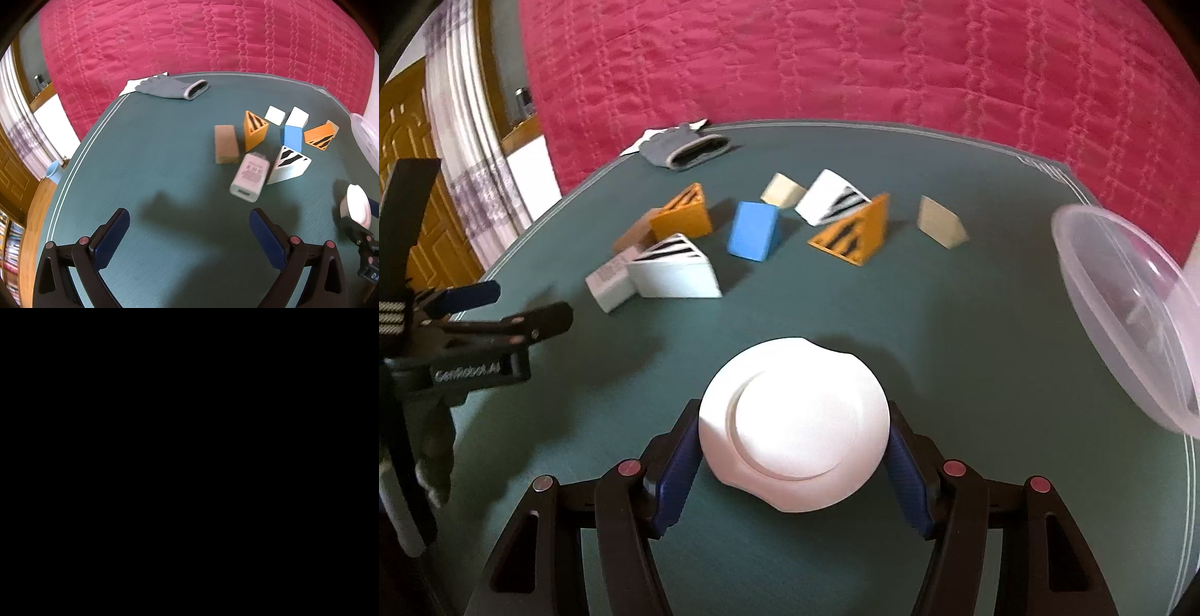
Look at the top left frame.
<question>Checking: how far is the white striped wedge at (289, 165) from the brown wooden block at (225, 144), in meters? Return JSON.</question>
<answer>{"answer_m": 0.080}</answer>
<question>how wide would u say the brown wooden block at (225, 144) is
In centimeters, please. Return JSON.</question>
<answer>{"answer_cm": 2.9}</answer>
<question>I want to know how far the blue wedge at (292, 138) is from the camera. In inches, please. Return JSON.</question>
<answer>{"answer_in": 6.5}</answer>
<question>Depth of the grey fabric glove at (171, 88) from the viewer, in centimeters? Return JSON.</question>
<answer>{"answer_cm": 29.6}</answer>
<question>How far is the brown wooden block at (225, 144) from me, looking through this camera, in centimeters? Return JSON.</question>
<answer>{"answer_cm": 17.3}</answer>
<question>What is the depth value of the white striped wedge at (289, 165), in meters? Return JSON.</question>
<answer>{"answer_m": 0.125}</answer>
